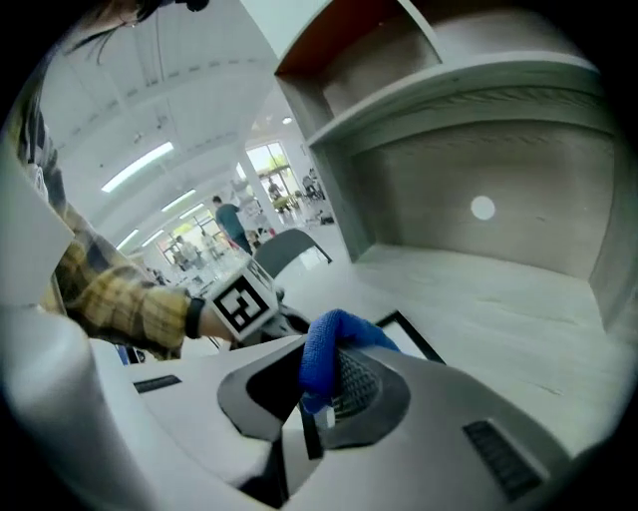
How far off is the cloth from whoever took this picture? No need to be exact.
3 in.
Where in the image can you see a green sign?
I can't see the green sign here.
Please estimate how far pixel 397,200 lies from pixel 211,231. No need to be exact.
189 in.
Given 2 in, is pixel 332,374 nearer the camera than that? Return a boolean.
False
